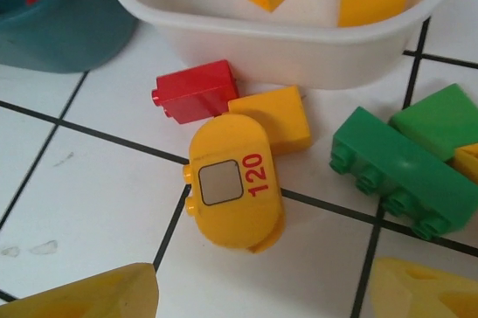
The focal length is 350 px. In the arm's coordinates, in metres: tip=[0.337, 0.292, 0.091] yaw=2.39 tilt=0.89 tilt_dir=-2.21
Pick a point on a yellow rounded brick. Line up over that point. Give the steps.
Yellow rounded brick: pixel (234, 183)
Where the gripper would land: (285, 289)
Offset right in the picture: about -0.018 m
Offset up in the picture: about 0.042 m
Picture right, in the arm's axes = (cos(yaw), sin(yaw)) = (cos(2.39), sin(2.39)) = (-0.731, 0.683)
Picture up, in the arm's axes = (-sin(yaw), cos(yaw)) = (-0.683, -0.731)
Move = offset right * picture right + offset up * picture up = -0.018 * (-0.731, 0.683) + 0.042 * (-0.683, -0.731) = (-0.016, -0.043) m
Goal = tip + move = (0.337, 0.292) + (-0.016, -0.043) = (0.321, 0.249) m
Length of the move = sqrt((-0.016)^2 + (-0.043)^2) = 0.046 m
Already lined up (within 0.02 m)? 0.046 >= 0.02, so no
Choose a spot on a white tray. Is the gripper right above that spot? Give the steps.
White tray: pixel (280, 49)
Where the gripper would land: (285, 289)
Offset right in the picture: about 0.007 m
Offset up in the picture: about 0.096 m
Picture right, in the arm's axes = (cos(yaw), sin(yaw)) = (cos(2.39), sin(2.39)) = (-0.731, 0.683)
Picture up, in the arm's axes = (-sin(yaw), cos(yaw)) = (-0.683, -0.731)
Move = offset right * picture right + offset up * picture up = 0.007 * (-0.731, 0.683) + 0.096 * (-0.683, -0.731) = (-0.071, -0.065) m
Goal = tip + move = (0.337, 0.292) + (-0.071, -0.065) = (0.266, 0.227) m
Length of the move = sqrt((-0.071)^2 + (-0.065)^2) = 0.096 m
Lined up (within 0.02 m)? 0.096 >= 0.02, so no
